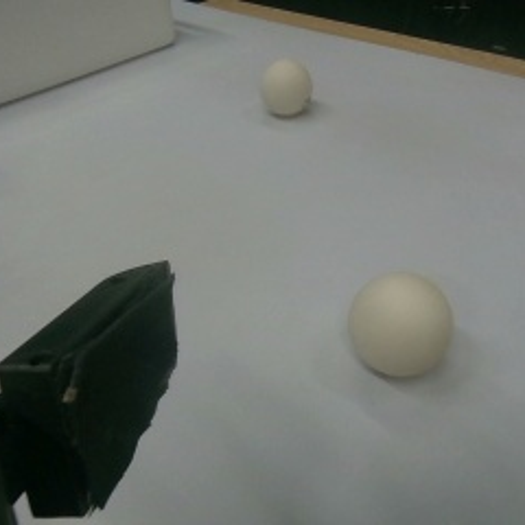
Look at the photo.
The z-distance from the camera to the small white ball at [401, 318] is 0.167 m.
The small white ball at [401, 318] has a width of 0.038 m.
